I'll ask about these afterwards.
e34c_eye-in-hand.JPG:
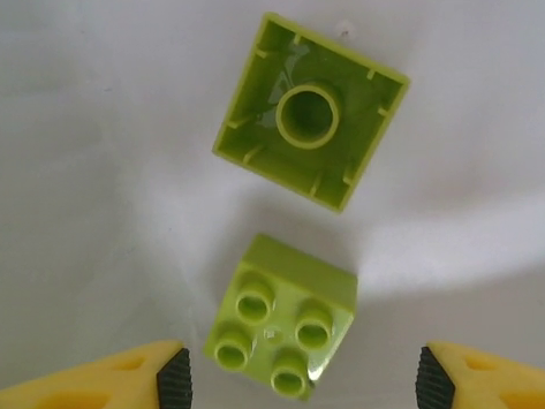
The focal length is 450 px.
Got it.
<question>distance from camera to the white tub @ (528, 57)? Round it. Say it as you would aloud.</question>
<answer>Ten centimetres.</answer>
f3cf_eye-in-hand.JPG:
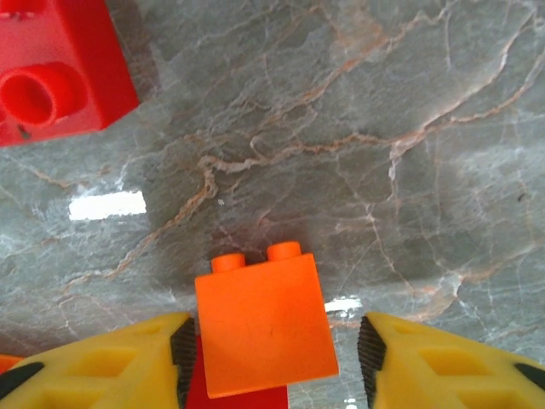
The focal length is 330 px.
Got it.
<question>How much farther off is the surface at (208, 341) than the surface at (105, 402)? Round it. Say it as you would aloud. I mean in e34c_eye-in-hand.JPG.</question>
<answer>Five centimetres.</answer>
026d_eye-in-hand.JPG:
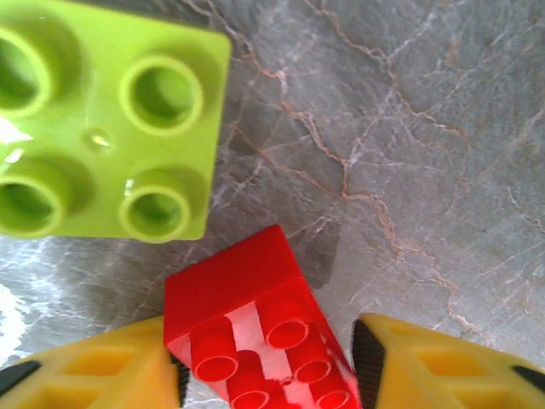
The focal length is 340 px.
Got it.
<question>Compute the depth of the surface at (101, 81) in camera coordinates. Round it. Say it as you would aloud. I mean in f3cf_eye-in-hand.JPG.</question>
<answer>Six centimetres.</answer>
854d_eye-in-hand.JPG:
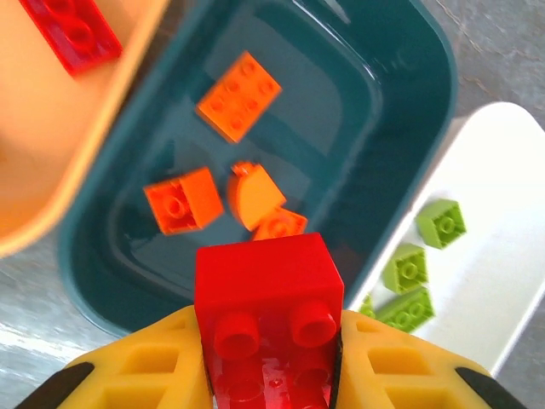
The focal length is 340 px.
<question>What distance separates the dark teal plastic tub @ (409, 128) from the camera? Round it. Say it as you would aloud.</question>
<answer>Twenty-four centimetres.</answer>
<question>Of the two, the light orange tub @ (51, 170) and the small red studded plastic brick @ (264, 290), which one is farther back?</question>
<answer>The light orange tub.</answer>
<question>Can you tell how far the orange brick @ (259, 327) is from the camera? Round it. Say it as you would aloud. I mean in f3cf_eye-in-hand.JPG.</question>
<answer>Eight centimetres.</answer>
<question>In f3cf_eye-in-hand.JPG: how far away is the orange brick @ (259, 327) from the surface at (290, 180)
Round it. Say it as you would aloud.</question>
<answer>Four centimetres.</answer>
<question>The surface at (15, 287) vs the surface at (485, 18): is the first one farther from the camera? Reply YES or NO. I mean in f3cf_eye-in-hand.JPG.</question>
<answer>YES.</answer>
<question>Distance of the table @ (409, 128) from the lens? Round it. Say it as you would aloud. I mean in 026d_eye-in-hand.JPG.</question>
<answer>Eight centimetres.</answer>
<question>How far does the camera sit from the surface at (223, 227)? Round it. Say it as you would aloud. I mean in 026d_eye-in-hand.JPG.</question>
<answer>Eight centimetres.</answer>
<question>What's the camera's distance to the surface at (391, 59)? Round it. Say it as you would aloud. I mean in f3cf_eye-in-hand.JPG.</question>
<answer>Seven centimetres.</answer>
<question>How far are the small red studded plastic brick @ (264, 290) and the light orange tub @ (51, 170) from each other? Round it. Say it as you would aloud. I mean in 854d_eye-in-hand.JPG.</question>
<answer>Eighteen centimetres.</answer>
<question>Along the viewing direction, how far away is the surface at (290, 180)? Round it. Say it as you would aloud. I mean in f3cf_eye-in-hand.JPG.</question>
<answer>Nine centimetres.</answer>
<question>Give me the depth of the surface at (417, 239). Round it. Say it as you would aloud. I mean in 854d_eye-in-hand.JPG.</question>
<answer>Thirty centimetres.</answer>
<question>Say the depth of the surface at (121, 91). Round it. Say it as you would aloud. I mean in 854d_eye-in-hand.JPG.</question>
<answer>Fifteen centimetres.</answer>
